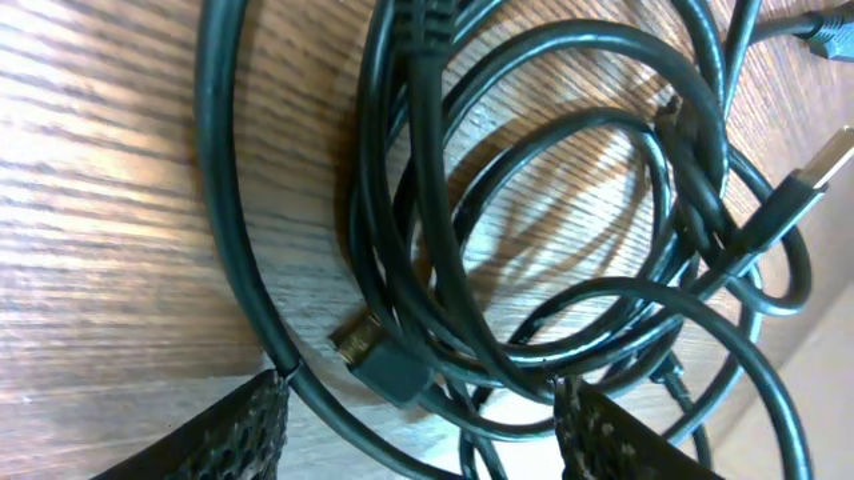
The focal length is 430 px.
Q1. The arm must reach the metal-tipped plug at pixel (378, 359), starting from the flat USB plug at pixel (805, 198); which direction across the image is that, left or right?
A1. Left

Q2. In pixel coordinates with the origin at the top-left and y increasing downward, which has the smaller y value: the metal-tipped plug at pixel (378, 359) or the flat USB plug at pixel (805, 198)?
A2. The flat USB plug

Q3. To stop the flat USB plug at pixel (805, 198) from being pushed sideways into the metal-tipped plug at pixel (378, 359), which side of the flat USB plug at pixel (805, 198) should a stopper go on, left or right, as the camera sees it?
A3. Left

